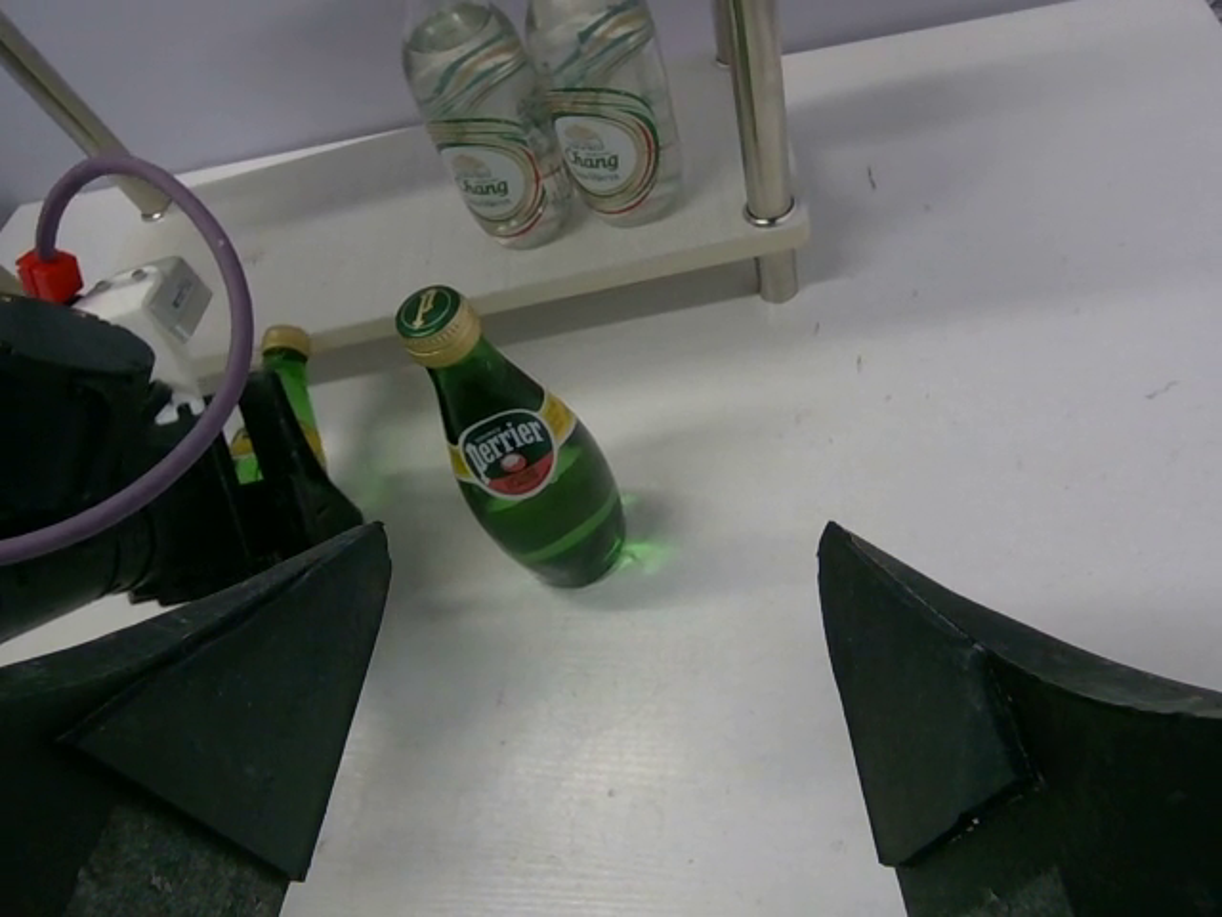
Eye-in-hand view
### Which has the larger distance to the camera, the shelf leg at (x=753, y=37) or the gold-printed cap at (x=434, y=319)? Reply in plain English.
The shelf leg, I'd say.

### Measure the width of the gold-printed cap at (x=434, y=319) from the image. Reply in plain English.
Just about 0.027 metres.

